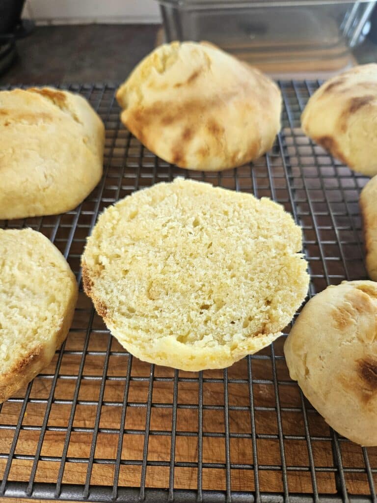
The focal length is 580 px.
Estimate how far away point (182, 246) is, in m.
0.248
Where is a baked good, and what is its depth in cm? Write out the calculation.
Pixel: (194, 272)
Opposite edges: (84, 268), (307, 276)
Apparent size = sqrt((307 - 84)^2 + (276 - 268)^2) = 223 px
Actual size: about 9.2 cm
Distance = focal length * actual size / apparent size = 580 * 9.2 / 223 = 23.9 cm
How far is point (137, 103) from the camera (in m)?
0.312
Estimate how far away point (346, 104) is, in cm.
29.7
